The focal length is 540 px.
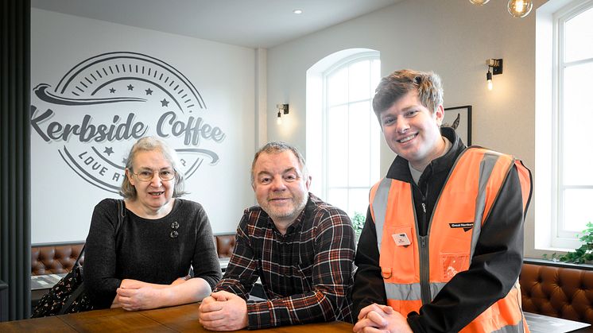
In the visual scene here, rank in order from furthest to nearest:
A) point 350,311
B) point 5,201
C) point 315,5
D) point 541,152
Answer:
point 315,5 > point 541,152 > point 5,201 > point 350,311

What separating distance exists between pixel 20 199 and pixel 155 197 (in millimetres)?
1829

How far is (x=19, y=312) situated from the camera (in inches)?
141

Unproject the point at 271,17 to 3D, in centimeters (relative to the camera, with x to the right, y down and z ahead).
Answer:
(-30, -181, 649)

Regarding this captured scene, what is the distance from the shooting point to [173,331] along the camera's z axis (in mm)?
1699

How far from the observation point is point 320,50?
7.05m

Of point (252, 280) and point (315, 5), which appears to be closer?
point (252, 280)

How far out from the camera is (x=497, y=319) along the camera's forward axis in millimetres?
1622

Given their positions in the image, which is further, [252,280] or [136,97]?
[136,97]

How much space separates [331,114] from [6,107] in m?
4.56

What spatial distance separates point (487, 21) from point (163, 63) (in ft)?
13.6

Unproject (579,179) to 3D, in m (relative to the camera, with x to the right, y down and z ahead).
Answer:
(2.47, 0.11, 4.70)

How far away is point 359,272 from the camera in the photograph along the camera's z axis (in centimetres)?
188

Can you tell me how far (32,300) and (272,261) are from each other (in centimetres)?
243

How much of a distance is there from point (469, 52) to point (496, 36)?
31cm

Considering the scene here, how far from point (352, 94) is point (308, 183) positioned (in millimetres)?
5122

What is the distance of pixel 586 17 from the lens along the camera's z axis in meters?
4.68

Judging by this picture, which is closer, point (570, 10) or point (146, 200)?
point (146, 200)

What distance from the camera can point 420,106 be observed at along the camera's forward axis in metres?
1.79

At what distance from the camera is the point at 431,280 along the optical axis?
1669 mm

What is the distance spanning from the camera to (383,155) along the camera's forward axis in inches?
242

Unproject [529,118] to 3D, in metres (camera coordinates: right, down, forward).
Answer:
(2.02, -0.42, 4.68)

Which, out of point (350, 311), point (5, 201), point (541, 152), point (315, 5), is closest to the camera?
point (350, 311)
